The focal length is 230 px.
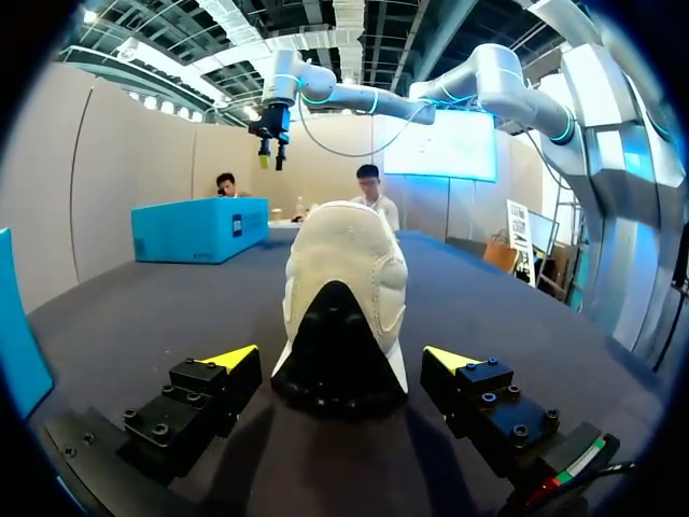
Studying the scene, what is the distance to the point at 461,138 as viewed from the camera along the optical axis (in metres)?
1.574

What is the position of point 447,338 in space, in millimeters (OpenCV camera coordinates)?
(105, 75, 202)

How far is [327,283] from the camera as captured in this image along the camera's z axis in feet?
0.344

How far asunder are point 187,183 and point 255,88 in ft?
11.107

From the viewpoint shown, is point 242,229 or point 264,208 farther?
point 264,208

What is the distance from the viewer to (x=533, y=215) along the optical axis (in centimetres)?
186.3

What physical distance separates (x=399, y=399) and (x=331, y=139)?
8.459 feet

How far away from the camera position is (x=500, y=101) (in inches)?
11.89

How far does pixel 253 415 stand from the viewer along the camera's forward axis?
11.2 centimetres

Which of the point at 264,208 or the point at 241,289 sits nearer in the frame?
the point at 241,289

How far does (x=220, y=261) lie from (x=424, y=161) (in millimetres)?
1909

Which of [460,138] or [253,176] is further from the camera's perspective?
[253,176]

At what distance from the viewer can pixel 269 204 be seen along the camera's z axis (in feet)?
8.498

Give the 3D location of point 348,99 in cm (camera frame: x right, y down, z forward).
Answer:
(1.8, -52.2, 58.8)

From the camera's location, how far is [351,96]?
58.0 cm

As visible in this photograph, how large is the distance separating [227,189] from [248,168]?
637 mm

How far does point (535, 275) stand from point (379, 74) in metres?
5.165

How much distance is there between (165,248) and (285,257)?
1.000ft

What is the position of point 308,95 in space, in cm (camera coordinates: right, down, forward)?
(-10.1, -49.8, 53.4)

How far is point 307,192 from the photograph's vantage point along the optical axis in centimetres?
244.2

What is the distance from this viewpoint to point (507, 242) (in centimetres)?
185.0

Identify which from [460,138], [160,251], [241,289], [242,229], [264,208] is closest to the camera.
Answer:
[241,289]

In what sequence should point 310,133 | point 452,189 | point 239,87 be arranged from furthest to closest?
point 239,87, point 310,133, point 452,189
